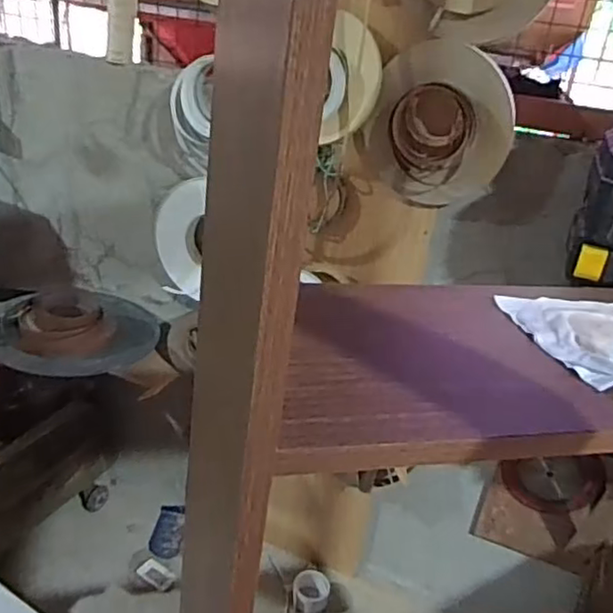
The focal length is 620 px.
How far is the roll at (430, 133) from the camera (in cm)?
142.5
